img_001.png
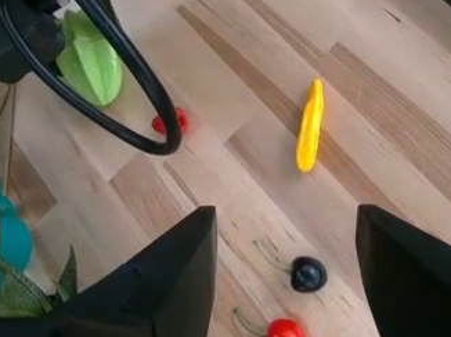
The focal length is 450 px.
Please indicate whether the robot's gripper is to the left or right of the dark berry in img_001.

left

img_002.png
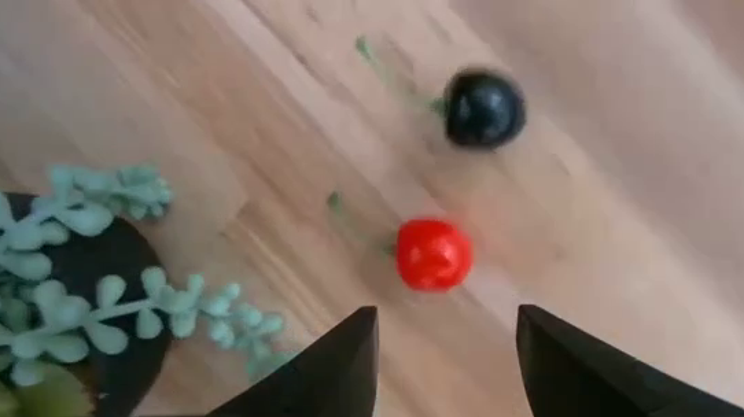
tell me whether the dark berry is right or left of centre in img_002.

right

